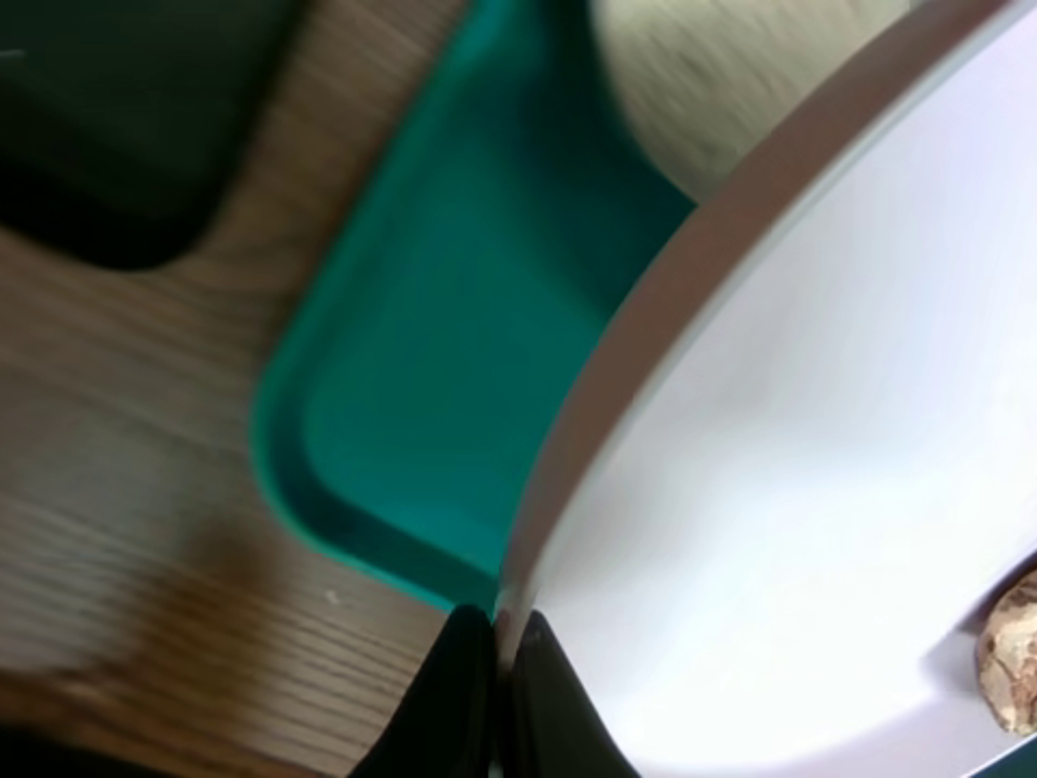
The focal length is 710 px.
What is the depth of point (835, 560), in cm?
12.2
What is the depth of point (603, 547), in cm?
9.6
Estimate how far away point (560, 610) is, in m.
0.099
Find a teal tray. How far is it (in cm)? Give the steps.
Position in the image: (517, 217)
Opposite edges: (344, 558), (595, 55)
Span in the image = √((595 - 344)² + (558 - 55)²) = 562 px
Real span ≈ 18.3 cm
Distance = focal length × real span / span in the image = 710 × 18.3 / 562 = 23.1 cm
